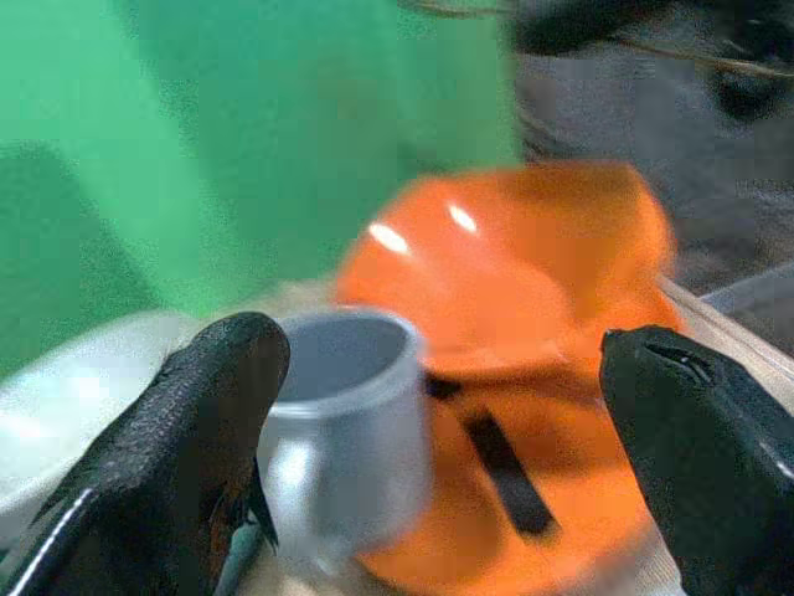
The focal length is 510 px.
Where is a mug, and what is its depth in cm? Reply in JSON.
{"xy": [347, 422], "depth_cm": 18.5}
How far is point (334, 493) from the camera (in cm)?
19.4
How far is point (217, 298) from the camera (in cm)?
42.9
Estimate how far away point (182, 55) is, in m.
0.34
